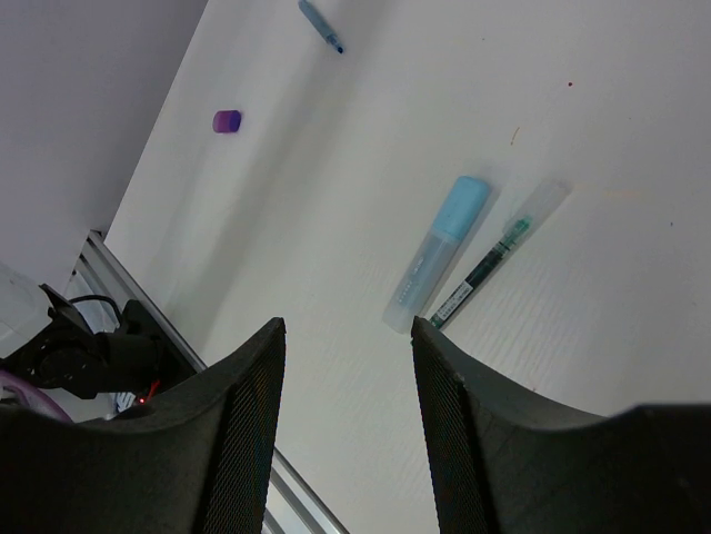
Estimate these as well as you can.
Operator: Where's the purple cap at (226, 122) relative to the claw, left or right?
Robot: left
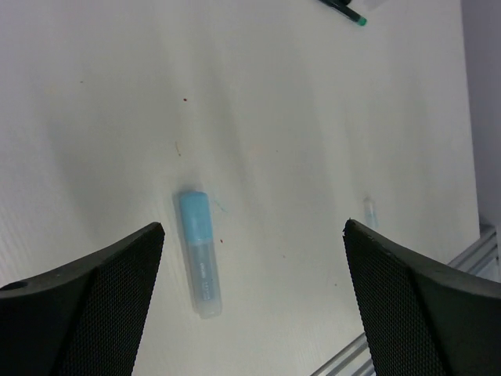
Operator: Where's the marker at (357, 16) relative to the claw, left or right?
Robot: right
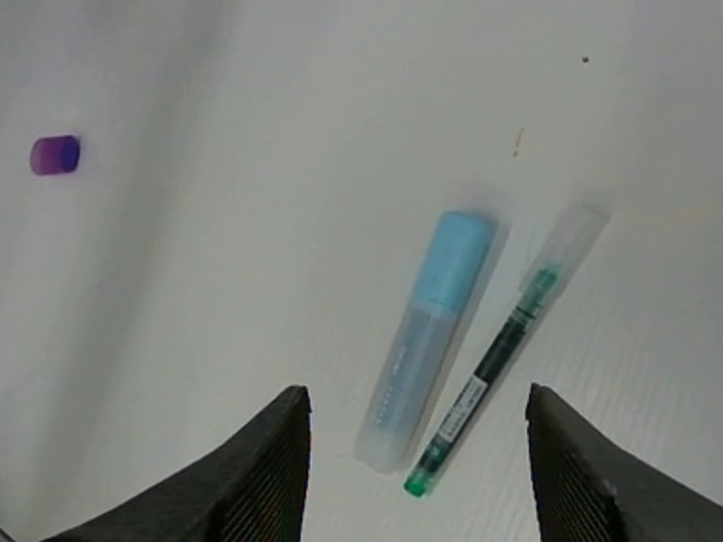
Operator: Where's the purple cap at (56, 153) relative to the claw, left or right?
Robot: left
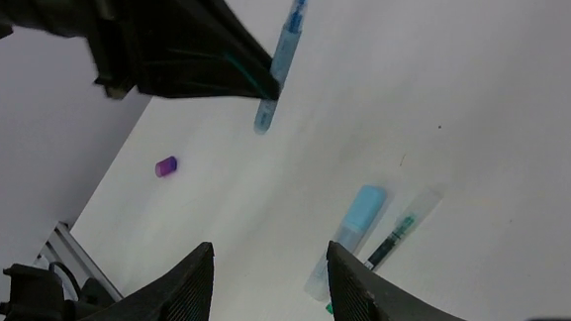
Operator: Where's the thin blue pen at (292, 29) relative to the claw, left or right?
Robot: right
